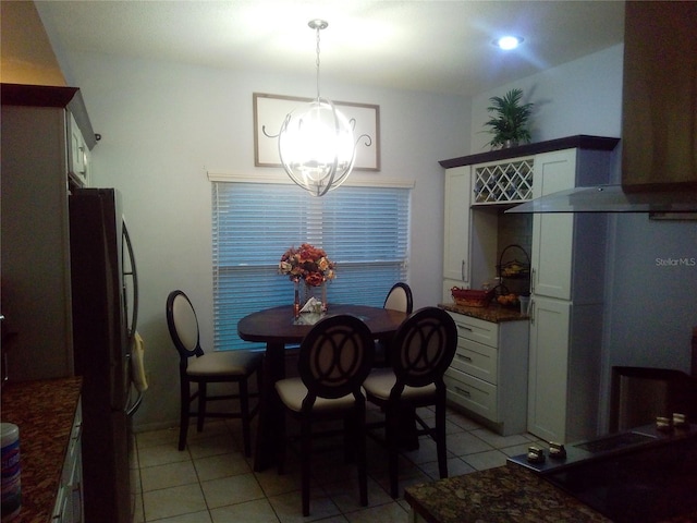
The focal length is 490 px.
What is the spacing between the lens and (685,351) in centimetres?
289

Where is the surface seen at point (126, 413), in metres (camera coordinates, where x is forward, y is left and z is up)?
(2.21, 1.01, -0.69)

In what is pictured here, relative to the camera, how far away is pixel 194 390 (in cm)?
354

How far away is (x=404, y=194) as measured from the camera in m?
4.14

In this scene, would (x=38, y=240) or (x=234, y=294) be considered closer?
(x=38, y=240)

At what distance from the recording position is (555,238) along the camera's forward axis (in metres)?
3.14

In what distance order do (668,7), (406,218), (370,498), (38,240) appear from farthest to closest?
(406,218), (370,498), (38,240), (668,7)

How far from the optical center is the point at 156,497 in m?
2.59

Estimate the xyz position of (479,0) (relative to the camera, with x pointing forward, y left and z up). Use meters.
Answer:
(2.41, -0.65, 1.29)

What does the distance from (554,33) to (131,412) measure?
3096mm

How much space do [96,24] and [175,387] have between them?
2.38 metres

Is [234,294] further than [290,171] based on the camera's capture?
Yes

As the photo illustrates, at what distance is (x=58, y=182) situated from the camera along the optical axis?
1.96 m

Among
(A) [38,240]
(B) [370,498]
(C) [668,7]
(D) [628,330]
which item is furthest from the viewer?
(D) [628,330]

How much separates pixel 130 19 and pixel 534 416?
3.51 m

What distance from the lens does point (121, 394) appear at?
6.97 ft

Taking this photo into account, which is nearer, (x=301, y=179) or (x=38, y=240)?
(x=38, y=240)

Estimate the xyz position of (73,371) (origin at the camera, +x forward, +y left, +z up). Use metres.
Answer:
(2.03, 1.15, -0.46)

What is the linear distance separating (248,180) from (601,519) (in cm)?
313

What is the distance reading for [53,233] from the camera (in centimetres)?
197

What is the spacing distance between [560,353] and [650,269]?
0.75 m

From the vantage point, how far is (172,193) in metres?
3.42

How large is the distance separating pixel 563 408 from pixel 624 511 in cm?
227
